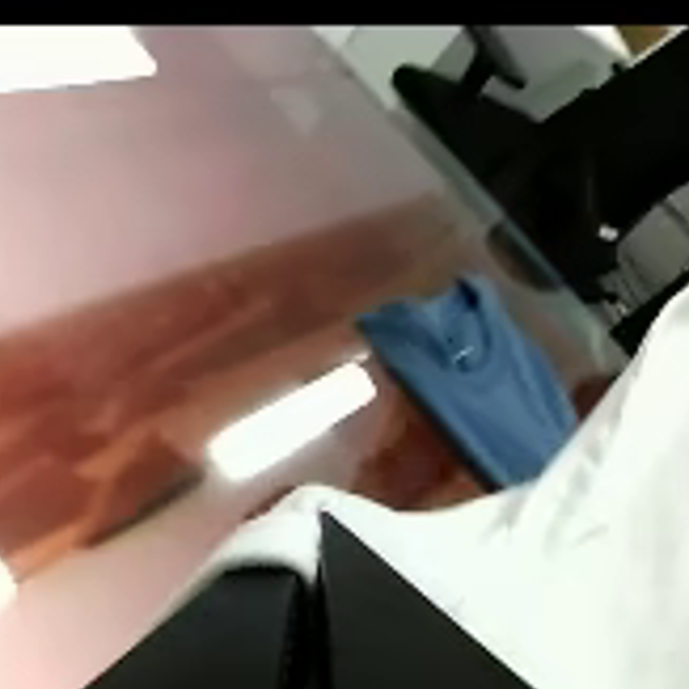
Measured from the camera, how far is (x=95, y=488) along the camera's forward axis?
2.101 feet

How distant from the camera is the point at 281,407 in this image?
80.1 cm

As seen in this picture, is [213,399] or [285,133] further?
[285,133]

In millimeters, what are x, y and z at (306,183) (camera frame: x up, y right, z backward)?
(164, -39, -1048)

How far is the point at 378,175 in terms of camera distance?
1.153 metres

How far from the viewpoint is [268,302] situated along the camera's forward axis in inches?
34.35

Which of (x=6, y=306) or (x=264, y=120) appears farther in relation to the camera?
(x=264, y=120)

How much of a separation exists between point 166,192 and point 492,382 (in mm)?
362

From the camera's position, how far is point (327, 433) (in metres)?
0.819

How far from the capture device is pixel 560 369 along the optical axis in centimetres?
114.2

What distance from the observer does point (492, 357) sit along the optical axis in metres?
1.020

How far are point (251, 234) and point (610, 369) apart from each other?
0.513 metres

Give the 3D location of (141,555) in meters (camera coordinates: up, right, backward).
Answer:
(-0.134, -0.129, -0.634)

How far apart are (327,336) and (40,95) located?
0.316m

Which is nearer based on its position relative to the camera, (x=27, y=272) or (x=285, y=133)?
(x=27, y=272)

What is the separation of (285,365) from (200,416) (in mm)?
122

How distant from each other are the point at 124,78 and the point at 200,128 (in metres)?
0.083

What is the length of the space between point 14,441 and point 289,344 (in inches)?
11.39

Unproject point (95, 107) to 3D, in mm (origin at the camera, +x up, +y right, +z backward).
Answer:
(206, -217, -888)

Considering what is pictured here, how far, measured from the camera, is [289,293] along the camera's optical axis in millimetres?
900

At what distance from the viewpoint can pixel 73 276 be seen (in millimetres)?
743
